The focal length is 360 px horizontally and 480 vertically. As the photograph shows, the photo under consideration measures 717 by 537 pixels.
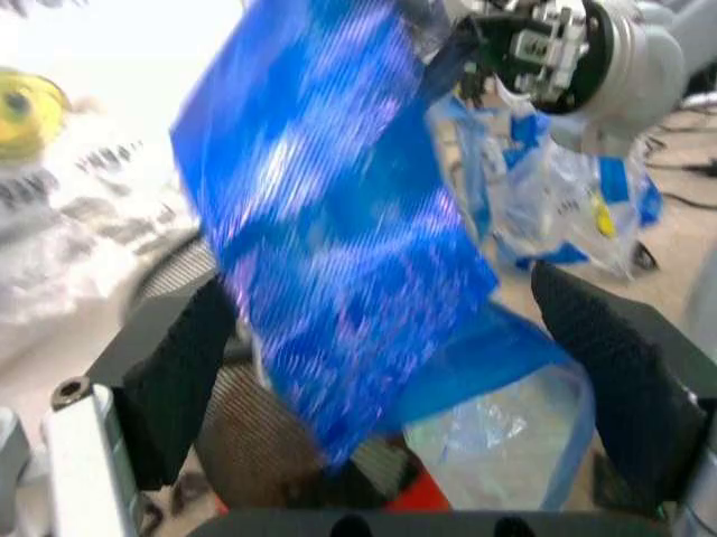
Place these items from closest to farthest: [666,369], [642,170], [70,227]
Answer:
1. [666,369]
2. [70,227]
3. [642,170]

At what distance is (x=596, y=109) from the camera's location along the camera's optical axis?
321 mm

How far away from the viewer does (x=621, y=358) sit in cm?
8.6

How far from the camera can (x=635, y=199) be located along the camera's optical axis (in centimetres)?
77.8

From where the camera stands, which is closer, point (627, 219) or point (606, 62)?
point (606, 62)

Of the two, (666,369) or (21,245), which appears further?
(21,245)

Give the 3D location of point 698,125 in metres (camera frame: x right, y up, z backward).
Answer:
(1.128, 0.362, -1.201)

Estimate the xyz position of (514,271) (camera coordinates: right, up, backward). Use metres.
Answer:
(0.313, 0.000, -0.722)

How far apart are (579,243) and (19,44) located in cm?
80.2

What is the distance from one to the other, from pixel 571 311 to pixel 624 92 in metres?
0.30

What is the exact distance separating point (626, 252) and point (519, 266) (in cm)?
17.5

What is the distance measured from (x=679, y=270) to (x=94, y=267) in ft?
2.85

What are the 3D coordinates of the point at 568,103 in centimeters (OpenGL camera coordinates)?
(18.2, 10.9, -31.2)

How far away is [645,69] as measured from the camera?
0.32 metres

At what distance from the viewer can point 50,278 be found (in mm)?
360

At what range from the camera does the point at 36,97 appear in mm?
364

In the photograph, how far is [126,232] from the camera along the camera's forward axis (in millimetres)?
406

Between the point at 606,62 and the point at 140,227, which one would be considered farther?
the point at 140,227

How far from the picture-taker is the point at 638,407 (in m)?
0.08

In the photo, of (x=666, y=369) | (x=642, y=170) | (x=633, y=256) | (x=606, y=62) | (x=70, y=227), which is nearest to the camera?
(x=666, y=369)

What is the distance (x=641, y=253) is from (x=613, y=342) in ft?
2.49

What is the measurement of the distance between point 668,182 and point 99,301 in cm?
119.1

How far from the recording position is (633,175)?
79.7 cm
